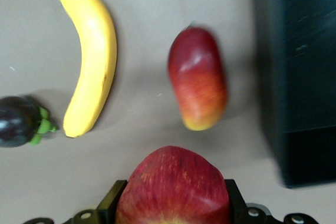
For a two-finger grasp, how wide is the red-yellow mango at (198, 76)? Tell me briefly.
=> It's about 59 mm across.
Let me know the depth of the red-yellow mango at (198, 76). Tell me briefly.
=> It's 240 mm away.
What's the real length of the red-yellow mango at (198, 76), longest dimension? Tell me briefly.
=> Somewhere around 115 mm.
